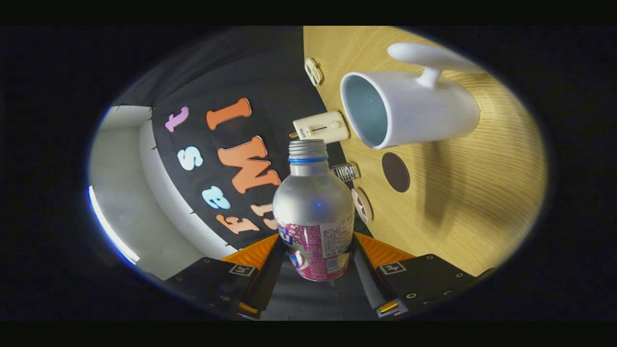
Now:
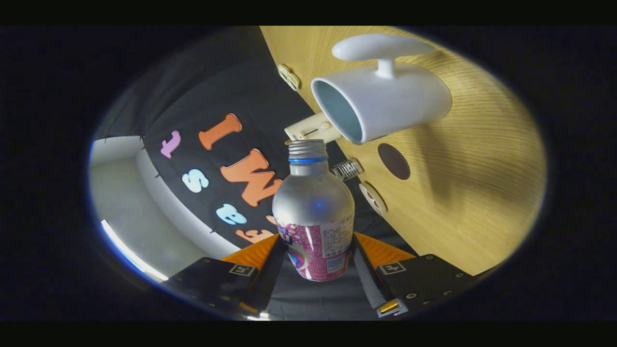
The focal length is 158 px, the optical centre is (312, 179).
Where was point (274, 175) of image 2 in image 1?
[270, 165]
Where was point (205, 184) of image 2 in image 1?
[199, 163]
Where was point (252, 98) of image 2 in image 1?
[268, 86]
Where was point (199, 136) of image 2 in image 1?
[207, 115]
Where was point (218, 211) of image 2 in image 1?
[204, 192]
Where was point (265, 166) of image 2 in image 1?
[263, 154]
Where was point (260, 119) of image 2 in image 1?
[270, 108]
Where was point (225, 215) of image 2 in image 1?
[210, 198]
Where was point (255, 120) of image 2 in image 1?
[266, 108]
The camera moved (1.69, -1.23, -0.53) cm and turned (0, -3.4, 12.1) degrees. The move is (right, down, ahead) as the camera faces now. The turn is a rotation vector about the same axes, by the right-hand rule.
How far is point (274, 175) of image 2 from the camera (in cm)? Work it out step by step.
Same point in image 1: (270, 165)
Lens distortion: small
Without the rotation = (270, 165) rotated by (0, 3.4, -12.1) degrees = (278, 173)
Disparity in x = 278 - 274 = 4 px, too small to triangulate
Estimated depth ≈ 96.4 cm
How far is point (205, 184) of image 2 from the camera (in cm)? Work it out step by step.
Same point in image 1: (199, 163)
Lens distortion: too large to triangulate
Estimated depth ≈ 92.0 cm
